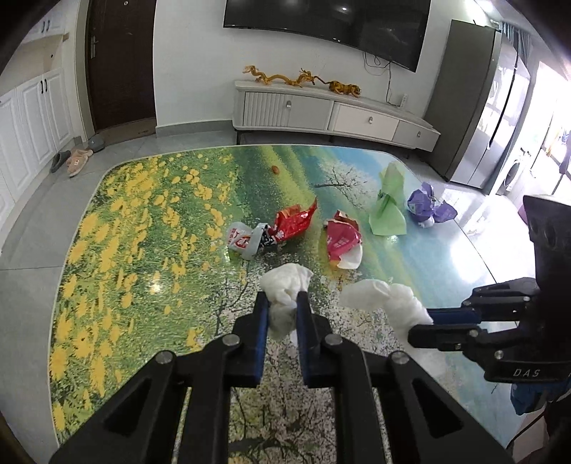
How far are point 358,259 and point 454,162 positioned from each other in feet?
6.934

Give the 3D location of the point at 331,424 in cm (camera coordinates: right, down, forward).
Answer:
(3.5, 13.3, 11.4)

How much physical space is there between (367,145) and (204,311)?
1926 millimetres

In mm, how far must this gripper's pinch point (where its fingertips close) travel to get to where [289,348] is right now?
53

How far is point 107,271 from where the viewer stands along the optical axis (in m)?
0.168

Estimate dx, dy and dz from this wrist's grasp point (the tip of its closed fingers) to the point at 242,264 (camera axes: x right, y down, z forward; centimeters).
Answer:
(-3.7, -1.3, 6.7)

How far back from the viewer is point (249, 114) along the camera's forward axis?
1187 millimetres

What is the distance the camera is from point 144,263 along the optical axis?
182mm

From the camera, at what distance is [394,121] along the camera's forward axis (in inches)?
54.93

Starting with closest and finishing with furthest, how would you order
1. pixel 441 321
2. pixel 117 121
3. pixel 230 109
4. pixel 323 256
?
pixel 441 321 → pixel 323 256 → pixel 230 109 → pixel 117 121

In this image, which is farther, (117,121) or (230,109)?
(117,121)

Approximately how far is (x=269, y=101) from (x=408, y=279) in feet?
4.314

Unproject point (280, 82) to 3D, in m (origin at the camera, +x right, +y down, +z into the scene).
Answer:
(-0.016, -1.071, 1.211)

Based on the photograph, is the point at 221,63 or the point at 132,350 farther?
the point at 221,63

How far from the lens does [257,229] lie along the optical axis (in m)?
0.188

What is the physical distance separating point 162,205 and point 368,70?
6.187 ft

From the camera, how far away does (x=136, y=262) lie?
181mm

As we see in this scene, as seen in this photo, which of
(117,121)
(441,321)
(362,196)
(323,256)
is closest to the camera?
(441,321)

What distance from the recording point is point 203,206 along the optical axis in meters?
0.241

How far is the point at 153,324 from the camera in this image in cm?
14.6

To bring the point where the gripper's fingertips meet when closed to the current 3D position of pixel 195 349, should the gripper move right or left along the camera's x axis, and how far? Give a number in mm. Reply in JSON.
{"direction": "left", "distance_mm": 65}

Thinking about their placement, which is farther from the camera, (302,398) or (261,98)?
(261,98)

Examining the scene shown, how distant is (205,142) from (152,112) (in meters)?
1.027

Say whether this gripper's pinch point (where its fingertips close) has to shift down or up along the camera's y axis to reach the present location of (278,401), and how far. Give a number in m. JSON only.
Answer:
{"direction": "down", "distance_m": 0.079}

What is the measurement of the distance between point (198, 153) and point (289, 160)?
0.491 feet

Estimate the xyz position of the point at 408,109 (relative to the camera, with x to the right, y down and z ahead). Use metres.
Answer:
(1.228, -1.279, 1.599)

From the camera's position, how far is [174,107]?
4.105 feet
